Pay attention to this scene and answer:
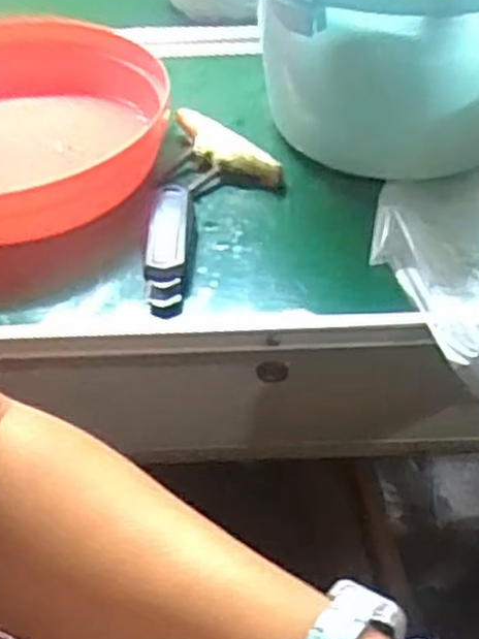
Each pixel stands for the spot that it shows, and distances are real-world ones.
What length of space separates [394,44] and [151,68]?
18.3 cm

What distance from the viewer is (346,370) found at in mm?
480

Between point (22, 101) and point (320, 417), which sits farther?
point (22, 101)

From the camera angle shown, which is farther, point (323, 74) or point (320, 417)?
point (320, 417)

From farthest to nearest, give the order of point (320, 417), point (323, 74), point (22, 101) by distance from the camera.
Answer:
point (22, 101), point (320, 417), point (323, 74)

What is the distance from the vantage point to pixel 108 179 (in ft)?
1.522

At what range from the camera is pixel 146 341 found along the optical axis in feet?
1.422

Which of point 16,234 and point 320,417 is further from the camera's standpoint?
point 320,417

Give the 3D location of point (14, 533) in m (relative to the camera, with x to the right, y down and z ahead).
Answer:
(-0.086, 0.083, 0.293)

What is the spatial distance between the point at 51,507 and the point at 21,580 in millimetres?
37

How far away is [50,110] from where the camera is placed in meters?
0.566

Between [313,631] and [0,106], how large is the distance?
1.470ft

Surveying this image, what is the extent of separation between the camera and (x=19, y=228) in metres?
0.468

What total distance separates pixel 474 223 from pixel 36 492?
0.312 meters

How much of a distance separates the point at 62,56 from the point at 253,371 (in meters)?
0.266

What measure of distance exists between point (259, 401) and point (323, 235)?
0.118m

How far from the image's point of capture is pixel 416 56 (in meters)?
0.442

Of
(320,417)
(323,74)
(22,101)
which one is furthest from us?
(22,101)

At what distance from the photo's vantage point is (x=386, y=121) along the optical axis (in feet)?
1.619

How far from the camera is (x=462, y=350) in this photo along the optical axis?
400 mm

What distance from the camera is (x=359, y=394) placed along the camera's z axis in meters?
0.499

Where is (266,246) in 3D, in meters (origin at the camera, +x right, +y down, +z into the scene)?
(0.018, -0.043, 0.473)

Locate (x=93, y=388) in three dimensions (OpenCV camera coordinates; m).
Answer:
(-0.095, 0.047, 0.507)
